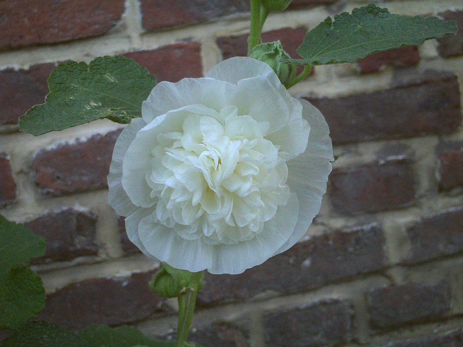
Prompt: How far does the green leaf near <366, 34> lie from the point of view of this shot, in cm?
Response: About 32.4 centimetres

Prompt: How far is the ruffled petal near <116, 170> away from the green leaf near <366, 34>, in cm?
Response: About 14.1 centimetres

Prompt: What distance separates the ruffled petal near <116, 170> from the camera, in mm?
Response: About 301 millimetres

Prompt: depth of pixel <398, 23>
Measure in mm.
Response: About 318 millimetres

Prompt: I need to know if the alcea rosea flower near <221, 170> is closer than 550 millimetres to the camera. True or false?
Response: True

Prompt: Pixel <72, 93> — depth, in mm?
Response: About 330 millimetres

